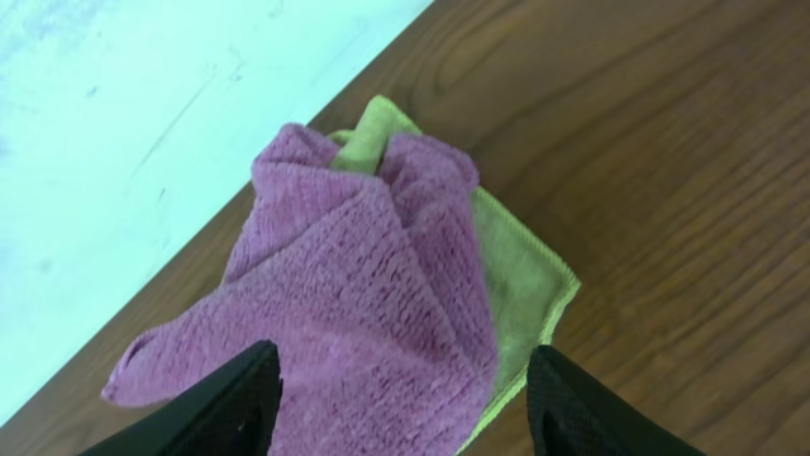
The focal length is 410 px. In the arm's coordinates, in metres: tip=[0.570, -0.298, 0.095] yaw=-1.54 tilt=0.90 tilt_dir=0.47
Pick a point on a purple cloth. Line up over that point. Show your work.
Purple cloth: pixel (352, 285)
Where the gripper would land: (482, 378)
Gap right in the picture ≈ -0.041 m
Gap up in the picture ≈ 0.033 m
Picture right, in the arm's axes = (cos(yaw), sin(yaw)) = (cos(-1.54), sin(-1.54)) = (0.031, -1.000)
Picture up, in the arm's axes = (-sin(yaw), cos(yaw)) = (1.000, 0.031)
Move = gap right × picture right + gap up × picture up = -0.041 × (0.031, -1.000) + 0.033 × (1.000, 0.031) = (0.032, 0.042) m
Target = tip + move = (0.570, -0.298) + (0.032, 0.042) = (0.602, -0.256) m
Distance to move = √(0.032² + 0.042²) = 0.053 m
Already lined up (within 0.02 m)? 0.053 ≥ 0.02, so no
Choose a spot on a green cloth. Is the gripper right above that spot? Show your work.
Green cloth: pixel (533, 284)
Where the gripper would land: (482, 378)
Gap right in the picture ≈ 0.015 m
Gap up in the picture ≈ 0.039 m
Picture right, in the arm's axes = (cos(yaw), sin(yaw)) = (cos(-1.54), sin(-1.54)) = (0.031, -1.000)
Picture up, in the arm's axes = (-sin(yaw), cos(yaw)) = (1.000, 0.031)
Move = gap right × picture right + gap up × picture up = 0.015 × (0.031, -1.000) + 0.039 × (1.000, 0.031) = (0.039, -0.014) m
Target = tip + move = (0.570, -0.298) + (0.039, -0.014) = (0.609, -0.312) m
Distance to move = √(0.039² + (-0.014)²) = 0.041 m
Lined up (within 0.02 m)? 0.041 ≥ 0.02, so no
